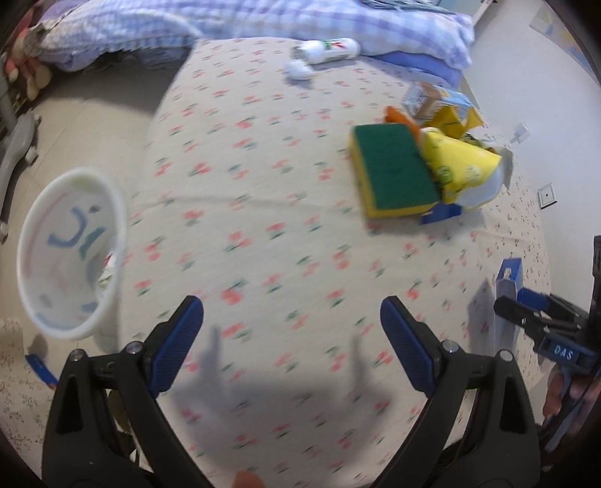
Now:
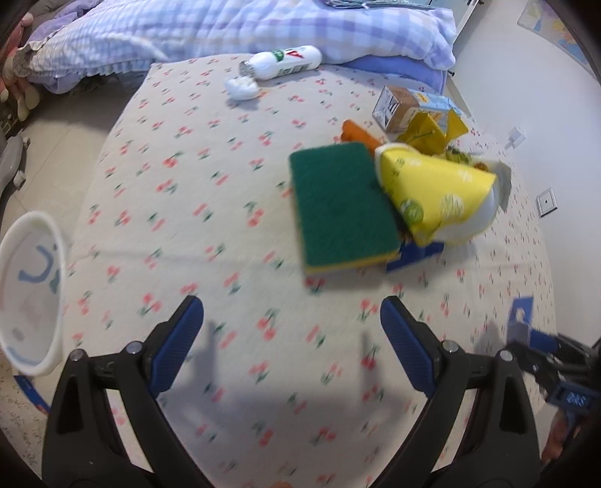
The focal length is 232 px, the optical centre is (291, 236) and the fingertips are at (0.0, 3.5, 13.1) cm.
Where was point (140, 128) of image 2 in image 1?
[201, 95]
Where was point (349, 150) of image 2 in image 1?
[397, 129]
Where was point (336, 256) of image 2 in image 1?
[397, 203]
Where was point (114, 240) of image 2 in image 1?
[191, 188]
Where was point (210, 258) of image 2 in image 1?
[292, 203]
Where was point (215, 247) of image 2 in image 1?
[296, 195]
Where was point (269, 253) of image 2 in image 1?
[341, 201]
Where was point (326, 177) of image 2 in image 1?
[383, 147]
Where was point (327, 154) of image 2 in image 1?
[381, 130]
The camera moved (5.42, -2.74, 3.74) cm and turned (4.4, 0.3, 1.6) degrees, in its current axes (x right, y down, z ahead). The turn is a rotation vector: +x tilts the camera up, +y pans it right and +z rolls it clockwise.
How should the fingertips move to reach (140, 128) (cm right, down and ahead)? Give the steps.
Match in image 1: (201, 95)
Lens distortion: too large to triangulate
Depth by eye ≈ 19.1 cm
Right of the camera ≈ -16.3 cm
Down from the camera ≈ -11.7 cm
From the fingertips = (right, down, depth) - fingertips = (-16.3, -11.7, 19.1) - (0.0, 3.5, 13.1) = (-16.3, -15.2, 6.0) cm
Between the fingers? no
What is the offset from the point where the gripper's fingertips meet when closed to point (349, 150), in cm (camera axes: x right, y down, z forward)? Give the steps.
Match in image 1: (397, 129)
Lens distortion: too large to triangulate
Depth by eye ≈ 15.3 cm
Right of the camera ≈ 4.1 cm
Down from the camera ≈ -6.1 cm
From the fingertips = (right, down, depth) - fingertips = (4.1, -6.1, 15.3) - (0.0, 3.5, 13.1) = (4.1, -9.6, 2.2) cm
Between the fingers? no
